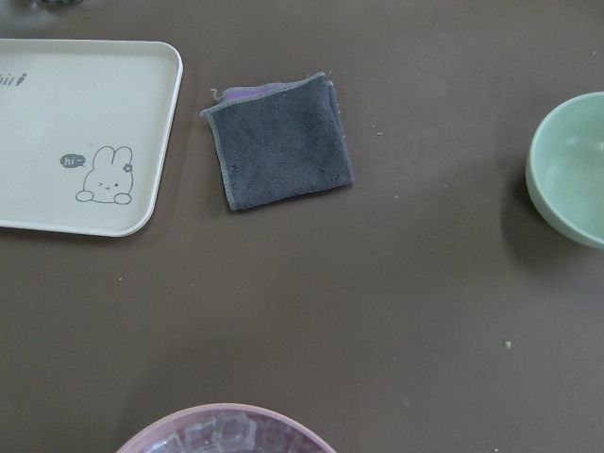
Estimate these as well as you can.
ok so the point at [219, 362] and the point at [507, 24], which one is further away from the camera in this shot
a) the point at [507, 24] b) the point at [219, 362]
a
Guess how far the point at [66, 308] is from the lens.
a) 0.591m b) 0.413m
b
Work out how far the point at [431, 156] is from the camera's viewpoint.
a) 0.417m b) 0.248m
a
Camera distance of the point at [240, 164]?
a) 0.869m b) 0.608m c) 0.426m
c
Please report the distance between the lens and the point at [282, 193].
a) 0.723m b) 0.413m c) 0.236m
b
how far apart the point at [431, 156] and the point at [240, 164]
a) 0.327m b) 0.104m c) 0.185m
c
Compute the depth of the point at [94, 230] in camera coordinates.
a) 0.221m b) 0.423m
b
